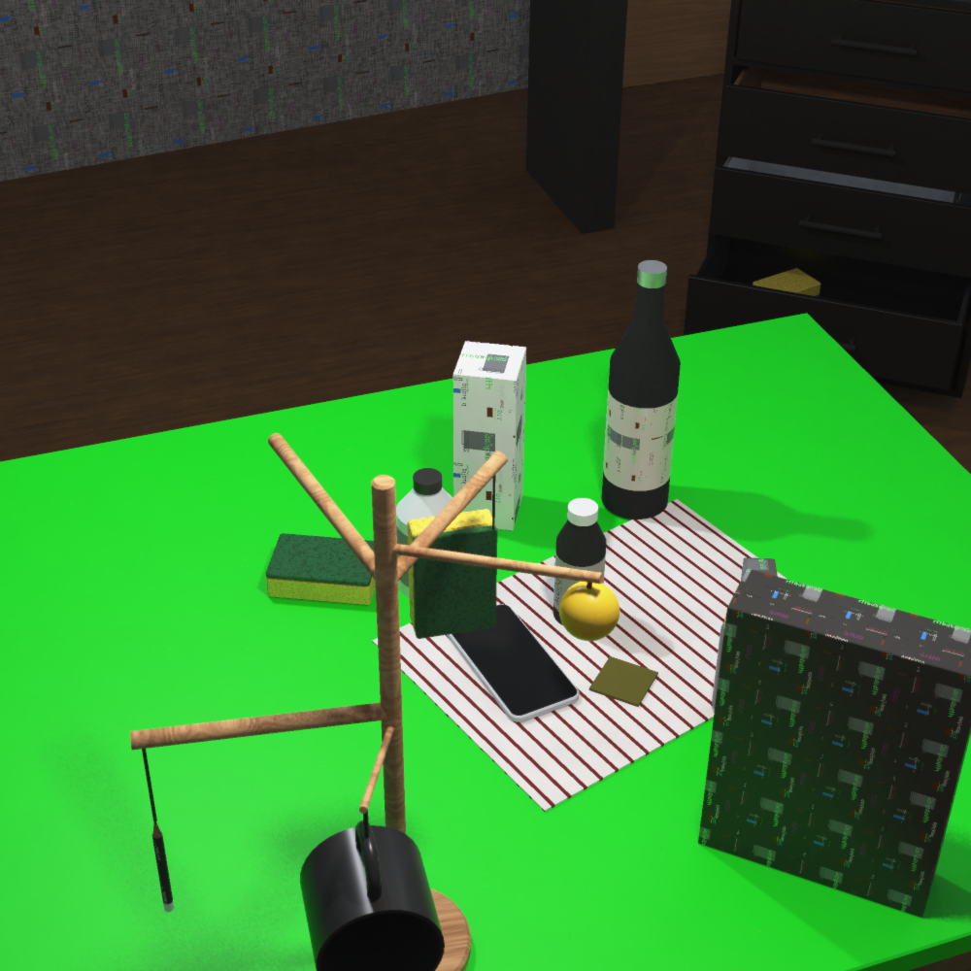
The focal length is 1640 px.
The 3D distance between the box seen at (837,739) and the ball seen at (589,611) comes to 0.37 m.
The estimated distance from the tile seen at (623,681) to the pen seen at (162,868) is 0.55 m.
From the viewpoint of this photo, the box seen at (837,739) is 1.33 m away.
